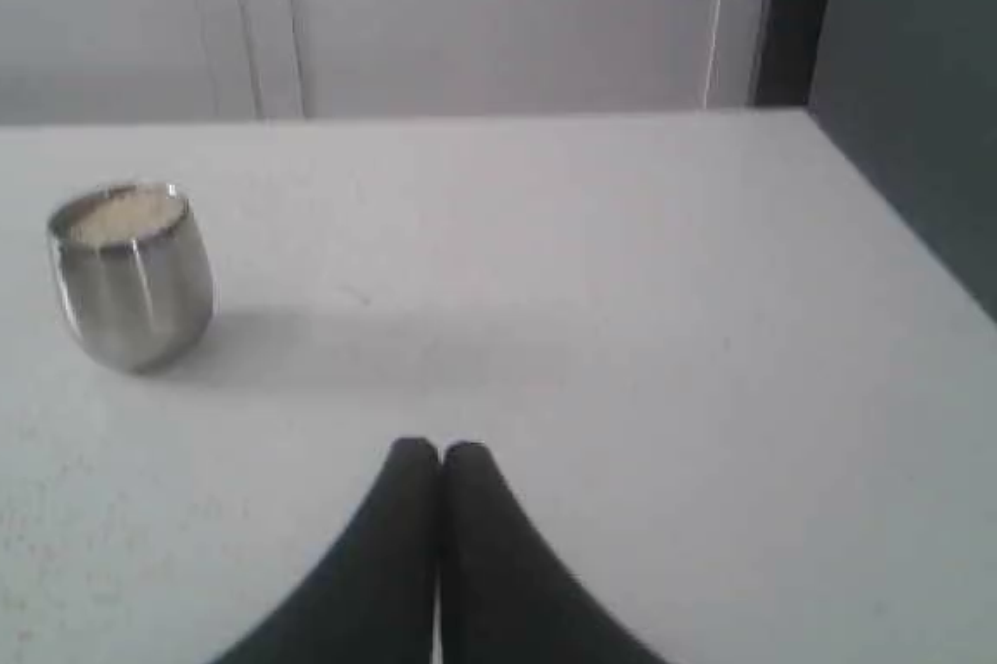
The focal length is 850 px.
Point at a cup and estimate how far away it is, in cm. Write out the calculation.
Location: (134, 277)
Endpoints: (60, 296), (207, 256)
Apparent size = sqrt((207 - 60)**2 + (296 - 256)**2) = 152 px
Actual size ~ 7.3 cm
Distance from the camera = focal length * actual size / apparent size = 850 * 7.3 / 152 = 40.8 cm
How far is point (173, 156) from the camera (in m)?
0.67
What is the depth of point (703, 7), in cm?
112.4
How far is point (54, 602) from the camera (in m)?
0.32
